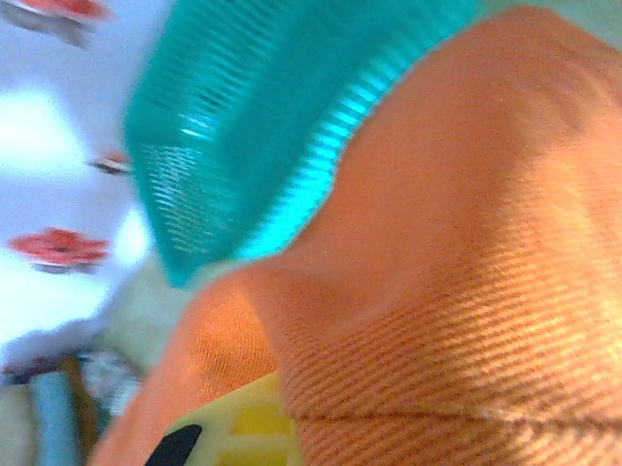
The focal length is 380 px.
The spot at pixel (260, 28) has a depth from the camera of forty-two centimetres.
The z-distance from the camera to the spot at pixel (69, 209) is forty-nine centimetres.
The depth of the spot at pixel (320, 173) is thirty-one centimetres.
